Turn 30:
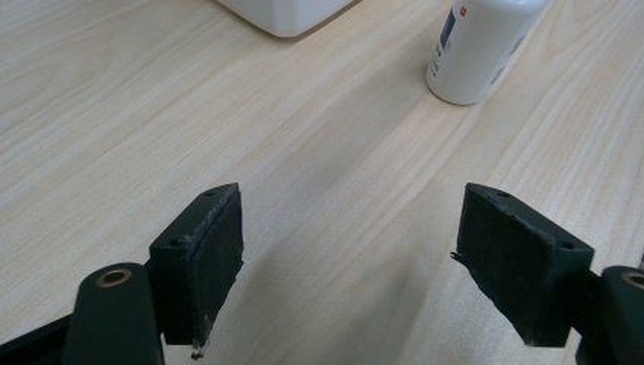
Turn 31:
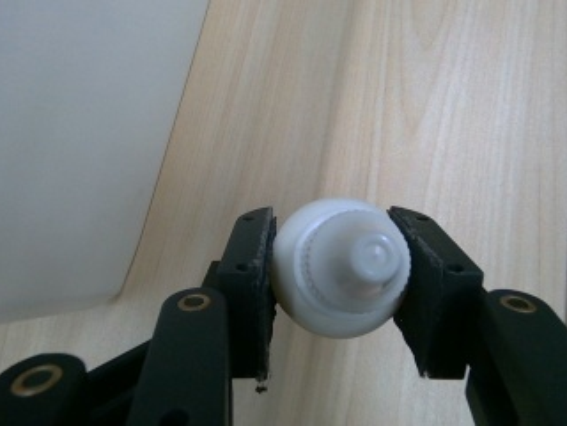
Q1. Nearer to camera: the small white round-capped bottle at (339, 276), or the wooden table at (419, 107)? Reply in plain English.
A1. Going with the small white round-capped bottle.

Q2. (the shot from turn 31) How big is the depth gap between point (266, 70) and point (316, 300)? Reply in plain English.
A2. My estimate is 3.4 in.

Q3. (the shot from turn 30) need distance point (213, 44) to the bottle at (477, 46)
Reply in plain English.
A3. Around 4.9 in.

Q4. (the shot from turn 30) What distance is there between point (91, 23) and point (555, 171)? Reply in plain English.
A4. Approximately 9.5 in.

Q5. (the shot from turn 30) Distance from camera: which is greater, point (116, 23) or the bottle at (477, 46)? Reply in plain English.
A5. It's point (116, 23).

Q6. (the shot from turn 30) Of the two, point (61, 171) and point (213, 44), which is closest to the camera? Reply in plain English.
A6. Point (61, 171), I think.

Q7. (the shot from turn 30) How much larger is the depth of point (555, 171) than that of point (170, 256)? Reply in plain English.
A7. Roughly 3.1 in.

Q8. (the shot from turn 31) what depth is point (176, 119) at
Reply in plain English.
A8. Maybe 6.6 in.

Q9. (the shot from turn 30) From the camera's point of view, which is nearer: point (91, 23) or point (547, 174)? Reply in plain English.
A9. It looks like point (547, 174) is nearer.

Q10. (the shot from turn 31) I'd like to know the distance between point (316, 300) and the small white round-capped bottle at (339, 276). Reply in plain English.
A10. Straight line: 0.3 in.

